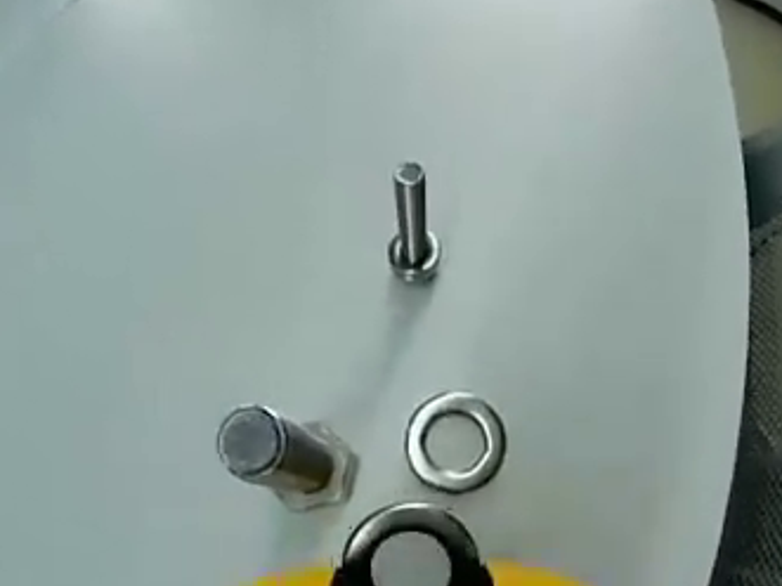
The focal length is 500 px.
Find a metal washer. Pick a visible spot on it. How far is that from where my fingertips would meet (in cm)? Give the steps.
Where the fingertips would meet: pixel (392, 539), depth: about 12.4 cm
Metal washer: pixel (468, 405), depth: about 18.2 cm
Forward = object depth - fingertip depth = 18.2 - 12.4 = 5.8 cm
Right of the fingertips: about 2.7 cm
Down from the fingertips: about -2.9 cm
Total distance = sqrt(forward^2 + right^2 + down^2) = sqrt(5.8^2 + 2.7^2 + (-2.9)^2) = 7.0 cm
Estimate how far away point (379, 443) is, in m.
0.181
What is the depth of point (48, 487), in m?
0.179
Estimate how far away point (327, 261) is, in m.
0.207
